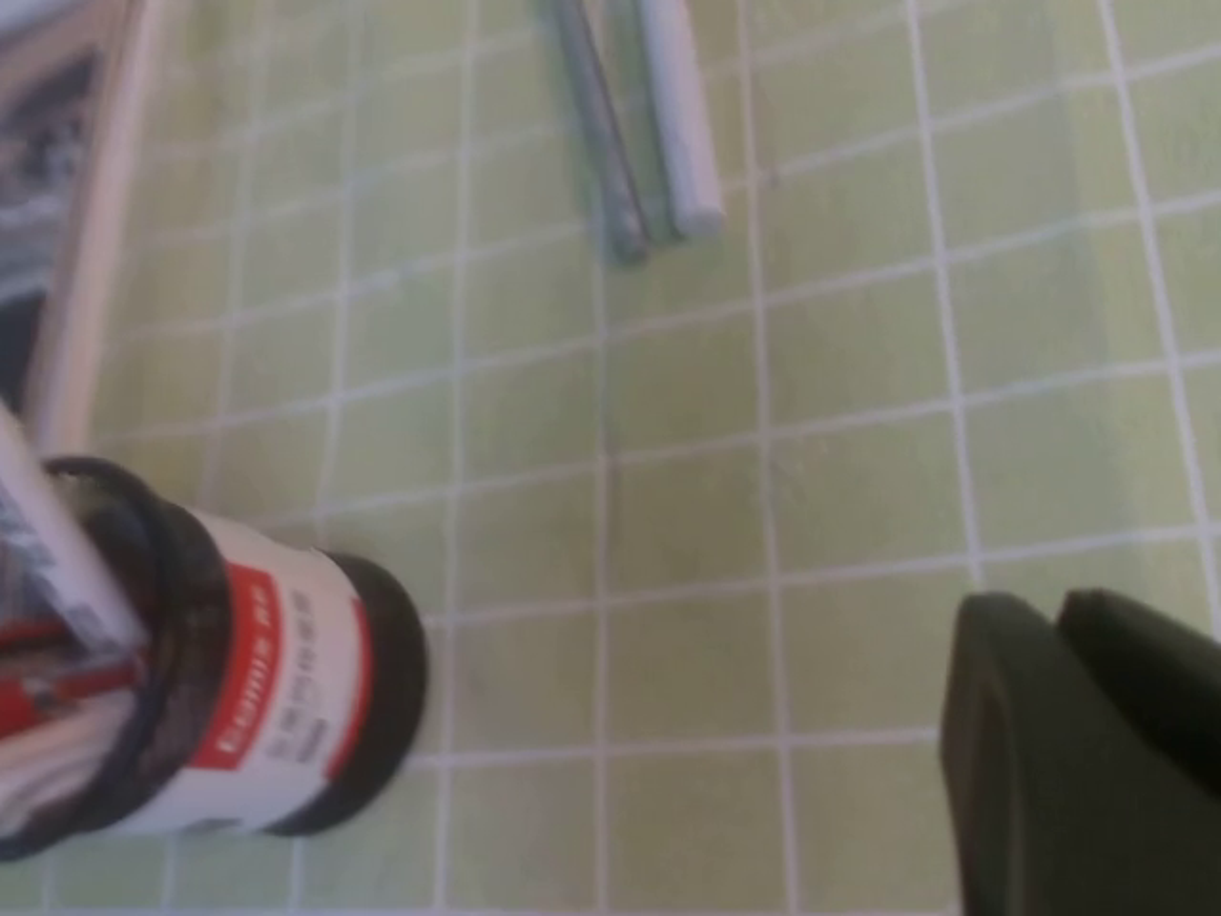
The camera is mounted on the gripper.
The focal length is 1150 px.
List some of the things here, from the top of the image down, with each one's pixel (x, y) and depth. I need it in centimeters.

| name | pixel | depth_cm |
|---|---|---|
| white marker | [695, 193] | 32.1 |
| gray pen | [626, 226] | 33.2 |

